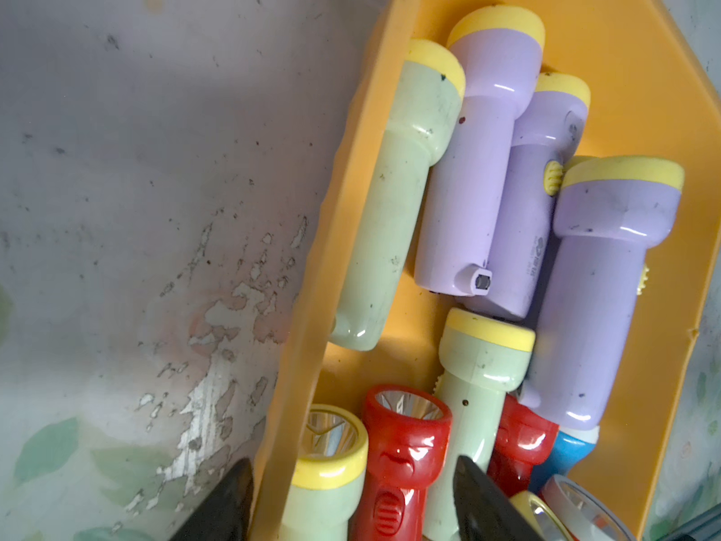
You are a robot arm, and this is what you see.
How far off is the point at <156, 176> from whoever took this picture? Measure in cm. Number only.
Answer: 12.6
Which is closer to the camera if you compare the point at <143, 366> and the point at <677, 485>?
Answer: point at <143, 366>
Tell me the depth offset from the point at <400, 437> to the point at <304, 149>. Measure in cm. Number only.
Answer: 2.2
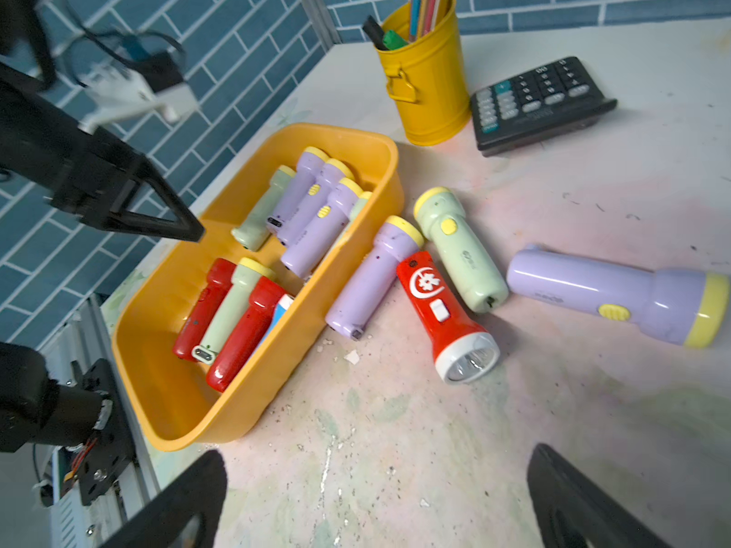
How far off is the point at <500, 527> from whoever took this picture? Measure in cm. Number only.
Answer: 19.9
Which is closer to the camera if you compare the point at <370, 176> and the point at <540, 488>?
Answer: point at <540, 488>
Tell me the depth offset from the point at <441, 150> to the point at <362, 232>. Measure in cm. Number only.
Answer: -9.7
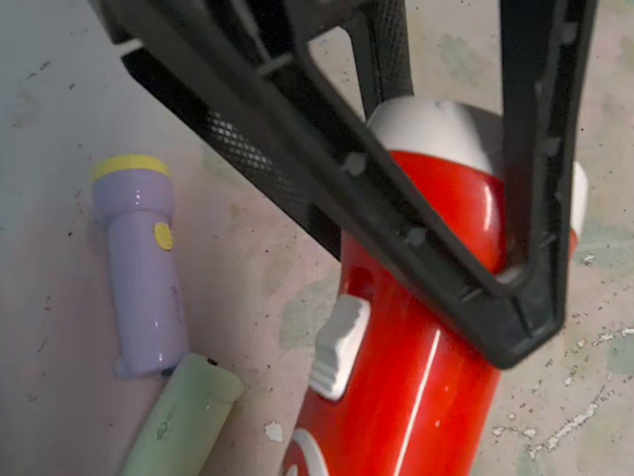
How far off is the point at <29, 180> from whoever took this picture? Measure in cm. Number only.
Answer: 41.7
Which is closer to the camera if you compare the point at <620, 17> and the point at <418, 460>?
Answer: point at <418, 460>
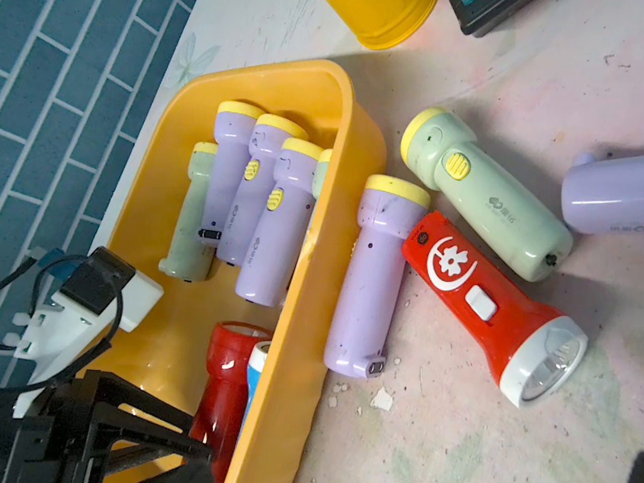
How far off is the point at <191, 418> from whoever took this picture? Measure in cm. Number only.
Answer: 33.2
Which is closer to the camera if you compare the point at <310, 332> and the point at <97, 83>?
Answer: point at <310, 332>
